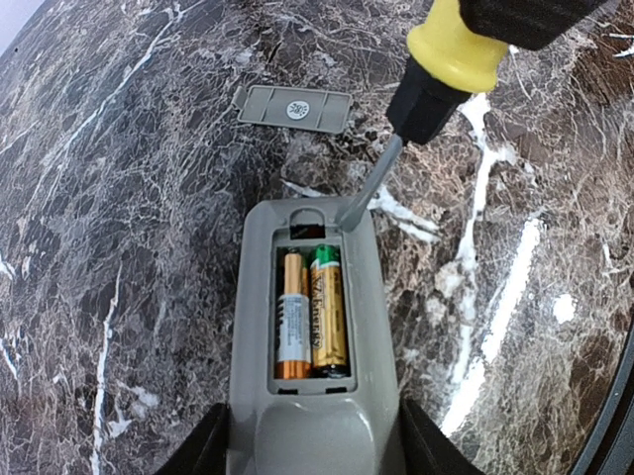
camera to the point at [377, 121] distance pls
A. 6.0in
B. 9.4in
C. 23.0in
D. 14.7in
A
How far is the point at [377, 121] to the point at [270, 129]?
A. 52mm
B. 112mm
A
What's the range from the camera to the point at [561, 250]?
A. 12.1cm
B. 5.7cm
A
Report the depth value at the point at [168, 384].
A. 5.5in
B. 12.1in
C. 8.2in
A
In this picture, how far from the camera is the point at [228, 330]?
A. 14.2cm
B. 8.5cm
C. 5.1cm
A
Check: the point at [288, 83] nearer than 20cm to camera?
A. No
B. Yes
B
